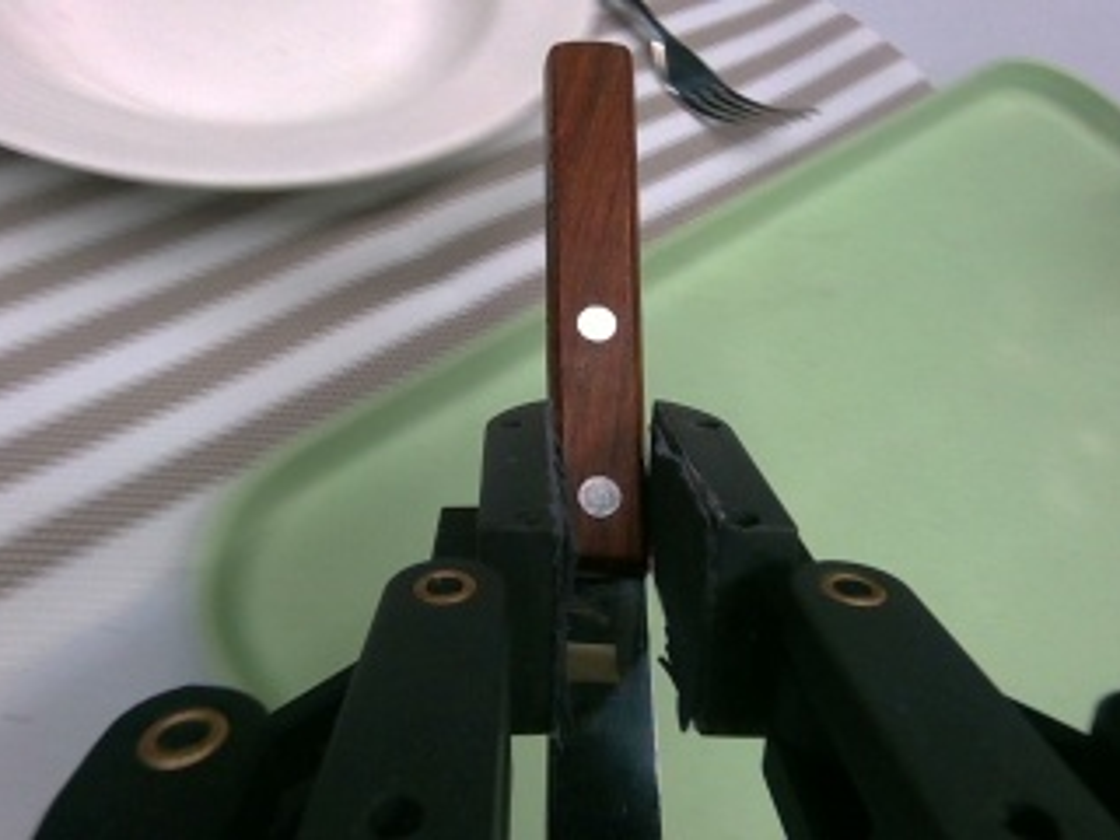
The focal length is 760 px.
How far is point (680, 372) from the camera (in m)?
0.209
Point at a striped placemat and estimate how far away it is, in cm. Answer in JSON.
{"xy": [78, 334], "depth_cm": 18.3}
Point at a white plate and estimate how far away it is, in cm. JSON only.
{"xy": [183, 92], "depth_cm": 21.8}
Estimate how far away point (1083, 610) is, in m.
0.196
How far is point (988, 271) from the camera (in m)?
0.254
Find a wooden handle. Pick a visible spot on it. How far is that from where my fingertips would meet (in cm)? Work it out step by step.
Where the fingertips would meet: pixel (600, 470), depth ~ 11.4 cm
Wooden handle: pixel (593, 355), depth ~ 9.3 cm
Ahead = object depth - fingertip depth = 9.3 - 11.4 = -2.1 cm
Right of the fingertips ~ -0.3 cm
Down from the fingertips ~ -1.5 cm
Distance = sqrt(ahead**2 + right**2 + down**2) = sqrt((-2.1)**2 + (-0.3)**2 + (-1.5)**2) = 2.6 cm
